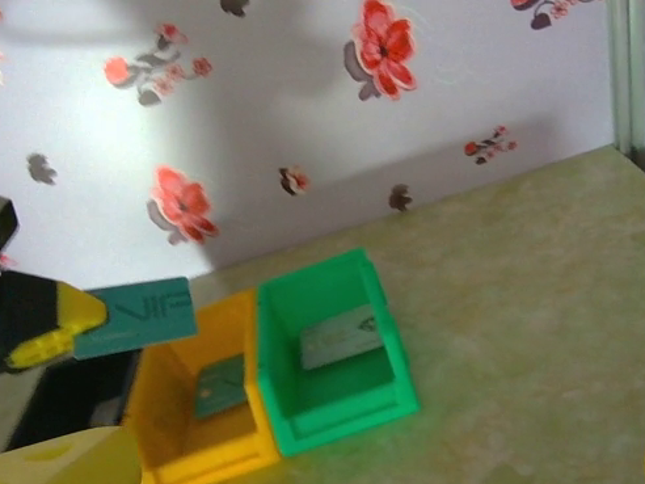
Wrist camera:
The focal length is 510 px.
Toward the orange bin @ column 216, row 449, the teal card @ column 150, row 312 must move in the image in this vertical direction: down.
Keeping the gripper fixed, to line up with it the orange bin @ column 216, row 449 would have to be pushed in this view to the right.
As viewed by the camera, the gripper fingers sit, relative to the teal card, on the right.
